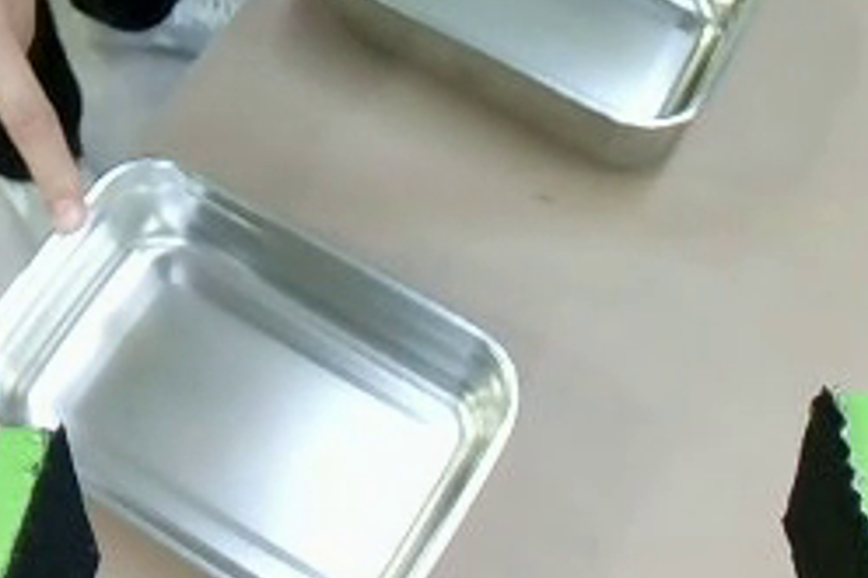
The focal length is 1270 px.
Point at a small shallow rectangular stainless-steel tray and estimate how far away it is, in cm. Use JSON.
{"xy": [281, 411], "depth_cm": 50.0}
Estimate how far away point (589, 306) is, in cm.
52.8
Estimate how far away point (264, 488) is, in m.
0.484
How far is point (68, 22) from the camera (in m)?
1.646
